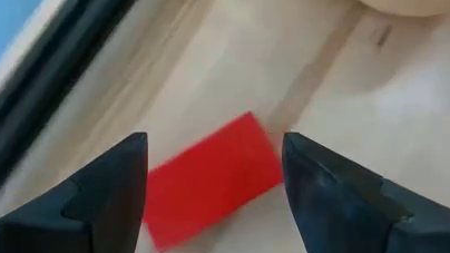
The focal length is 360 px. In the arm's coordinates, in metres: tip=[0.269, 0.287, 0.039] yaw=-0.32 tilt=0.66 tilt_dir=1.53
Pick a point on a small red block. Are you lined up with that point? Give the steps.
Small red block: at (211, 179)
Going straight down, the gripper lands at: (231, 160)
Error right in the image ≈ -0.008 m
Error up in the image ≈ -0.008 m
Image right, in the arm's axes = (cos(yaw), sin(yaw)) = (cos(-0.32), sin(-0.32)) = (0.949, -0.315)
Image up, in the arm's axes = (-sin(yaw), cos(yaw)) = (0.315, 0.949)
Move = error right * image right + error up * image up = -0.008 * (0.949, -0.315) + (-0.008) * (0.315, 0.949) = (-0.010, -0.005) m
Goal = tip + move = (0.269, 0.287) + (-0.010, -0.005) = (0.259, 0.282) m
Distance to move = sqrt((-0.010)^2 + (-0.005)^2) = 0.011 m
Lined up (within 0.02 m)? 0.011 < 0.02, so yes
